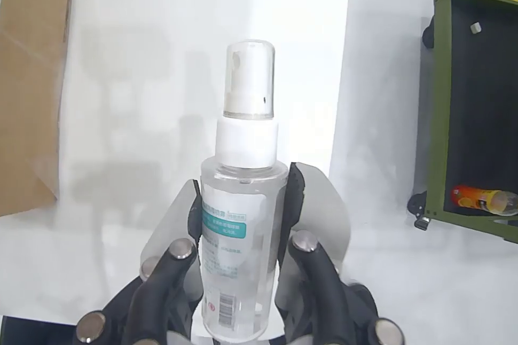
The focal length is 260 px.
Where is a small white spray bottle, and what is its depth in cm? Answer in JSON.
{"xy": [244, 179], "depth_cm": 9.9}
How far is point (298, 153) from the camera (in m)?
0.218
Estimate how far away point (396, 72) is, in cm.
82.6
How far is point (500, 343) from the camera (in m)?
0.909
